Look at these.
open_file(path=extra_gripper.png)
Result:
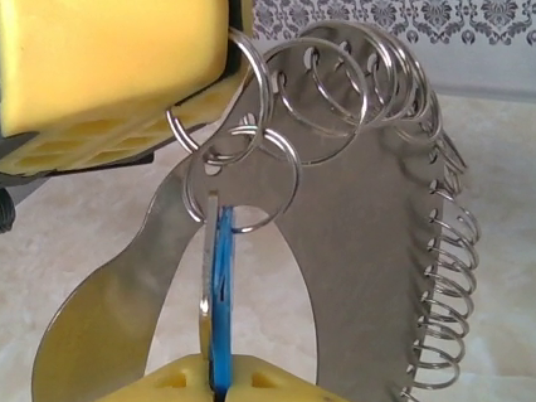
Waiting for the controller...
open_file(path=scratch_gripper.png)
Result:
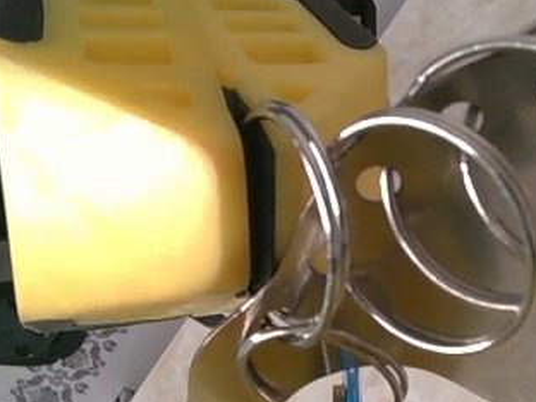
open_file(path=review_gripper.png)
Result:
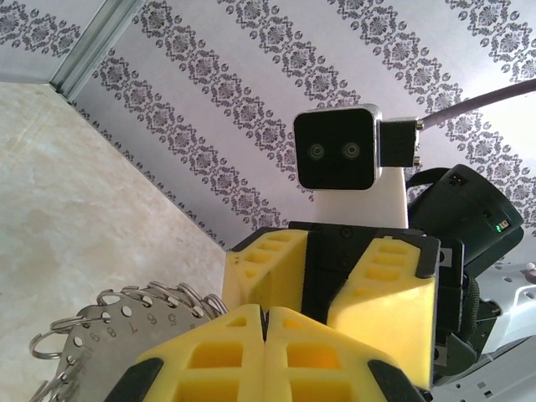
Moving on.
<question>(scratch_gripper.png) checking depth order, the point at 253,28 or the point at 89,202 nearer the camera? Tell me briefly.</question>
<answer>Pretty sure it's the point at 89,202.</answer>
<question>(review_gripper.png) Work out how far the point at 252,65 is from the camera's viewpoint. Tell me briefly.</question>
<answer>Close to 0.611 m.</answer>
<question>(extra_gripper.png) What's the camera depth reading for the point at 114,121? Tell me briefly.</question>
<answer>It's 0.085 m away.</answer>
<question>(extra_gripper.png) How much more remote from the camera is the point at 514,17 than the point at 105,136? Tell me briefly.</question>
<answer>Depth difference is 0.376 m.</answer>
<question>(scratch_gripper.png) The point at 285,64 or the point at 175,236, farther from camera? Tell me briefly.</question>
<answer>The point at 285,64 is deeper.</answer>
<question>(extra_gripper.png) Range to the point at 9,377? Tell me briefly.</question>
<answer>Estimated at 0.416 m.</answer>
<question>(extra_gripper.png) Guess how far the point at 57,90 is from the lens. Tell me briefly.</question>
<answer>About 0.074 m from the camera.</answer>
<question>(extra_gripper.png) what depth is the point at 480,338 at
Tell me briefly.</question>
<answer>Close to 0.320 m.</answer>
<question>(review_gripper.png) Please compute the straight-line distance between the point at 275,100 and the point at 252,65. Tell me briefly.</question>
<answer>About 0.076 m, straight-line.</answer>
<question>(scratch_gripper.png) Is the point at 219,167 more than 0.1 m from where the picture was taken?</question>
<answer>No.</answer>
